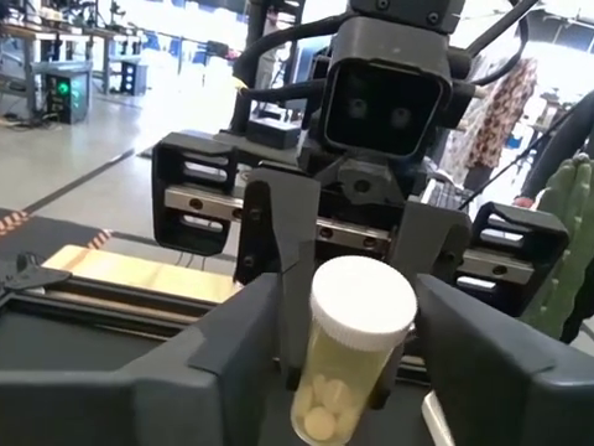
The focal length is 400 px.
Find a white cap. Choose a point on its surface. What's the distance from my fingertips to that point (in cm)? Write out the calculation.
Where the fingertips would meet: at (342, 297), depth ≈ 11.0 cm
White cap: at (364, 301), depth ≈ 9.9 cm
Ahead = object depth − fingertip depth = 9.9 − 11.0 = -1.1 cm
Right of the fingertips ≈ 0.4 cm
Down from the fingertips ≈ -0.1 cm
Distance = √(ahead² + right² + down²) = √((-1.1)² + 0.4² + (-0.1)²) = 1.2 cm
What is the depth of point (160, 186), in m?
0.18
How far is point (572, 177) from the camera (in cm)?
39.3
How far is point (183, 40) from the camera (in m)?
4.88
